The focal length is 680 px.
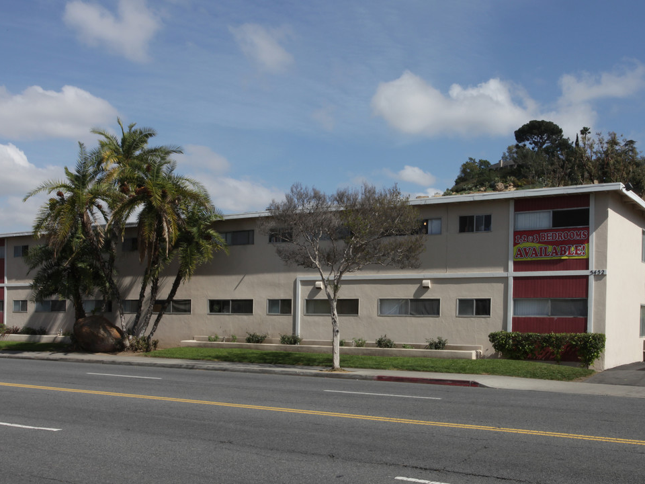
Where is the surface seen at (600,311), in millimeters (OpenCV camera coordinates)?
(9484, 2369, 22991)

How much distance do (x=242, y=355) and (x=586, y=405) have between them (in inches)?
592

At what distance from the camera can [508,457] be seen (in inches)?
327

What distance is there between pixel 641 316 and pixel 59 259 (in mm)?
25956

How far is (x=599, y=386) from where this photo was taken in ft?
60.1

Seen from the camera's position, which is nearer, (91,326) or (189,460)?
(189,460)

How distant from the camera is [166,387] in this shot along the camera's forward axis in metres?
16.2

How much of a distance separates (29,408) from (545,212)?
18.3m

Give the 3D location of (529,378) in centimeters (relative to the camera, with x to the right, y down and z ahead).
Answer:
(608, 402, 1987)

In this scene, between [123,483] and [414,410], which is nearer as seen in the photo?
[123,483]

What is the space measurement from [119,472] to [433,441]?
4.20 m

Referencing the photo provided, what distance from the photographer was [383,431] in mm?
10101

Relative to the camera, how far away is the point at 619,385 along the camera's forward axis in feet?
61.4

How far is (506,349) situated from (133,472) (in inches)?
733

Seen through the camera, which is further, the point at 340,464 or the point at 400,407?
the point at 400,407

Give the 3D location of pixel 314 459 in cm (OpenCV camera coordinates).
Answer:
(-9, 262, 815)

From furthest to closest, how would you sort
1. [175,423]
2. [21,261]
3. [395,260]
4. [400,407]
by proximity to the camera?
[21,261] > [395,260] > [400,407] > [175,423]

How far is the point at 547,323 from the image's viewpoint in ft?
78.5

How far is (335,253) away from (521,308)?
7.33 m

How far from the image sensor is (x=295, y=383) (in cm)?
1794

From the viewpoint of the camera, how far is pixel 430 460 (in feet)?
26.5

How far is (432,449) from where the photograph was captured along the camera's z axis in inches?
345

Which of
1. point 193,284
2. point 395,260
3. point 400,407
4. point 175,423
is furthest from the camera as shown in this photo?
point 193,284
